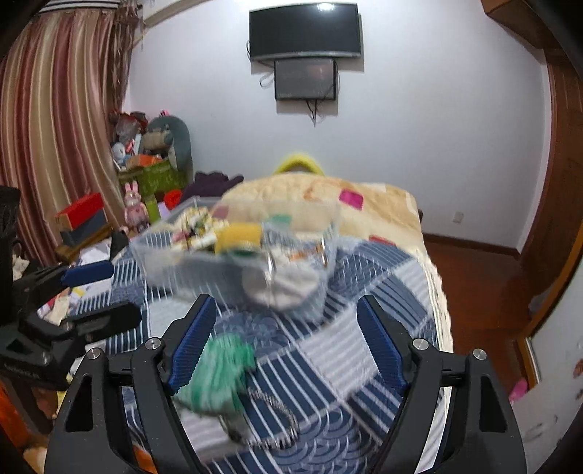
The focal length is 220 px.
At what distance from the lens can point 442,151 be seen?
3.825 feet

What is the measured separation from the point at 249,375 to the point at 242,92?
1658mm

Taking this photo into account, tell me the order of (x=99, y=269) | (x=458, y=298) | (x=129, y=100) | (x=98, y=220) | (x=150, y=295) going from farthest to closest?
(x=129, y=100) → (x=458, y=298) → (x=98, y=220) → (x=150, y=295) → (x=99, y=269)

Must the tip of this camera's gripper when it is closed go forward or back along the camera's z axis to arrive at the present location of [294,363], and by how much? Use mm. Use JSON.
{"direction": "forward", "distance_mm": 57}

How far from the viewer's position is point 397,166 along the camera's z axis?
133.4 centimetres

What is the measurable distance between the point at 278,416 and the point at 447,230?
184.4 centimetres

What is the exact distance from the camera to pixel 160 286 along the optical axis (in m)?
0.278

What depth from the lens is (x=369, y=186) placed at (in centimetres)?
80.4

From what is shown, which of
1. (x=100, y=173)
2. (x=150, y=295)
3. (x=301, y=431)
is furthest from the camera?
(x=100, y=173)

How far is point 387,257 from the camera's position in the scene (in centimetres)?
27.9

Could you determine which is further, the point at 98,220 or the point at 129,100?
the point at 129,100

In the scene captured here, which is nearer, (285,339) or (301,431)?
(301,431)

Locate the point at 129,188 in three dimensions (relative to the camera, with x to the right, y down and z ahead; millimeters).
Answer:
(-812, -280, 948)

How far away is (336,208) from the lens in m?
0.311

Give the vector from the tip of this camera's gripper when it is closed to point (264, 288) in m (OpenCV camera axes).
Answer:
(-0.021, 0.008, 0.085)

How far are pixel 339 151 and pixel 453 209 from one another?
0.979 m

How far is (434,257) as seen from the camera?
137.8cm

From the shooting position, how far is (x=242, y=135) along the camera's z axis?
4.925 ft

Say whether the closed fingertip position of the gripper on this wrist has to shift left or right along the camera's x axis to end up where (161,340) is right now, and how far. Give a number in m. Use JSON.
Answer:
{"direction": "left", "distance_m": 0.048}

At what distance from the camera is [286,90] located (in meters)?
1.193

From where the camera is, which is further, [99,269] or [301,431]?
[99,269]

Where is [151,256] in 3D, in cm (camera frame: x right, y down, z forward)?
(-16.3, 1.8, 24.1)

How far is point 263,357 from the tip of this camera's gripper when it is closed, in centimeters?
9.8

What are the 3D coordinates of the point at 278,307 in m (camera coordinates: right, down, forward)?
(-0.007, 0.067, 0.226)

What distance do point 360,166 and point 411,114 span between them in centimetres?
52.9

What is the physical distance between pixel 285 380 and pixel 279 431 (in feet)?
0.164

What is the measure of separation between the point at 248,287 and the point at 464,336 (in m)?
1.221
